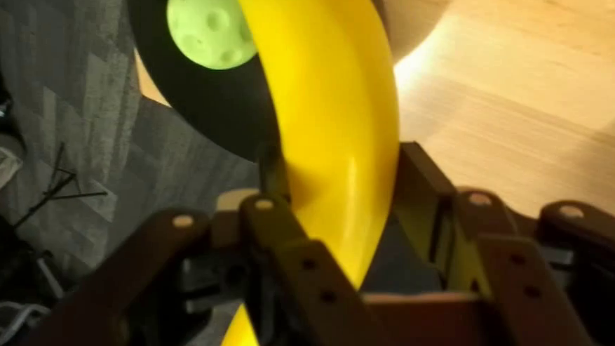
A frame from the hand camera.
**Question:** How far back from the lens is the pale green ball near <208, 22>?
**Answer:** Approximately 30.8 centimeters.

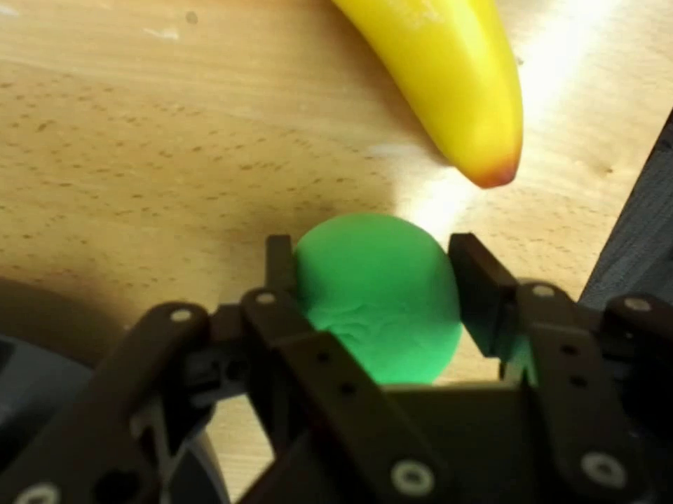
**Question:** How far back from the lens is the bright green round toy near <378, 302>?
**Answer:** Approximately 14.6 centimeters.

